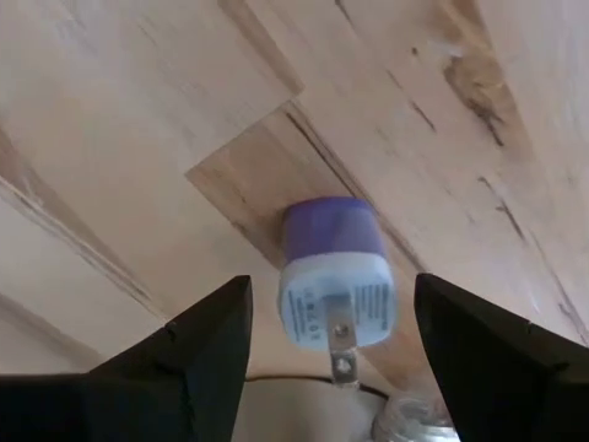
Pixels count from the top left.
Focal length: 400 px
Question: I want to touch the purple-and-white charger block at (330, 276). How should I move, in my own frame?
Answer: 0.3 centimeters to the left, 0.4 centimeters up, 0.0 centimeters forward.

